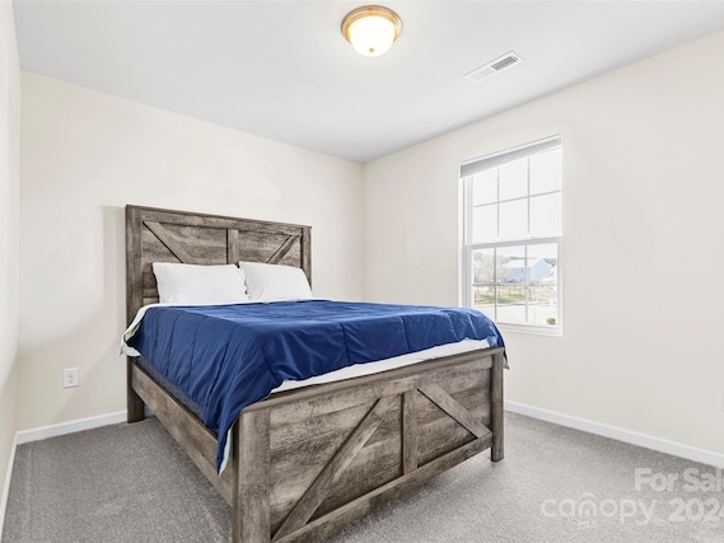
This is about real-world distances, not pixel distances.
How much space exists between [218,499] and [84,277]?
6.24 ft

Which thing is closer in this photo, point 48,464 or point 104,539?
point 104,539

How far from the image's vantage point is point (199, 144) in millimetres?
3280

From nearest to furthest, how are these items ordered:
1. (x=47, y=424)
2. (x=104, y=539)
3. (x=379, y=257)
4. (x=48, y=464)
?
(x=104, y=539)
(x=48, y=464)
(x=47, y=424)
(x=379, y=257)

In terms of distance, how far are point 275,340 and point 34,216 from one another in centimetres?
231

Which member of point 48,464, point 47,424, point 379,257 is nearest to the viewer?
point 48,464

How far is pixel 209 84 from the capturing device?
8.85 feet

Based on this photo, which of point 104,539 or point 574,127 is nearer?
point 104,539

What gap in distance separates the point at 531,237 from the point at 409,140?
1.57 m

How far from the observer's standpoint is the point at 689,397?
7.37 feet

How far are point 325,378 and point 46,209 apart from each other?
2.43 meters

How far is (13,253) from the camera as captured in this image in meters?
2.16

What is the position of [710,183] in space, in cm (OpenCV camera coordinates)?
(200, -50, 219)

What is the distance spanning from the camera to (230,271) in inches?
122

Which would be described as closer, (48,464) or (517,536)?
(517,536)

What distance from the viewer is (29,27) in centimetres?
210

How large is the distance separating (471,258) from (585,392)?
4.62 ft

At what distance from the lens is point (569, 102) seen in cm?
278

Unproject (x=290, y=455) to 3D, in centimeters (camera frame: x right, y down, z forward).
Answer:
(-26, 67, 137)

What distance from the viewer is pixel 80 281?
2685 mm

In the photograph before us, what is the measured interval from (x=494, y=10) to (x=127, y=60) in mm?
2229

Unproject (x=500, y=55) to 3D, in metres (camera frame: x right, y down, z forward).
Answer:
(0.86, -1.35, 2.37)

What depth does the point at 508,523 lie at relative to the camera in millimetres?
1628
